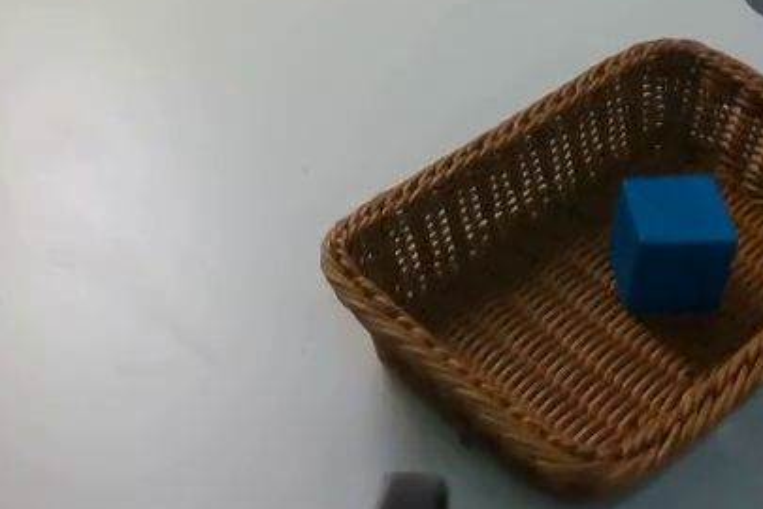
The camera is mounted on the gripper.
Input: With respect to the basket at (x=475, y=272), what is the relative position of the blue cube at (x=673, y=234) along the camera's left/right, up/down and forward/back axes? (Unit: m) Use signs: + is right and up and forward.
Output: (+0.093, +0.019, -0.050)
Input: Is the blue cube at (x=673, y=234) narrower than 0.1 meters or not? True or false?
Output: True
